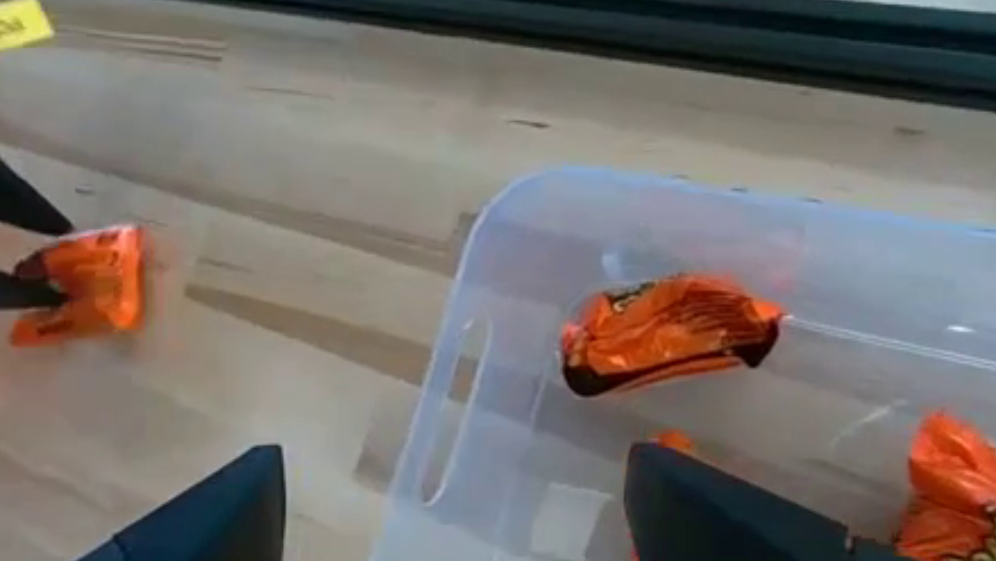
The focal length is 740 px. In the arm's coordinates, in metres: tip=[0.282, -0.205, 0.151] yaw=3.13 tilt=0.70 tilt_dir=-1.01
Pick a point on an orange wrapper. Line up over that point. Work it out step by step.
Orange wrapper: at (670, 328)
Where the gripper would land: (628, 497)
Gap right in the picture ≈ 0.018 m
Gap up in the picture ≈ 0.051 m
Picture right, in the arm's axes = (cos(yaw), sin(yaw)) = (cos(3.13), sin(3.13)) = (-1.000, 0.012)
Picture up, in the arm's axes = (-sin(yaw), cos(yaw)) = (-0.012, -1.000)
Move = gap right × picture right + gap up × picture up = 0.018 × (-1.000, 0.012) + 0.051 × (-0.012, -1.000) = (-0.019, -0.051) m
Goal = tip + move = (0.282, -0.205) + (-0.019, -0.051) = (0.263, -0.256) m
Distance to move = √((-0.019)² + (-0.051)²) = 0.054 m
Lined up to begin with (within 0.02 m)? 0.054 ≥ 0.02, so no
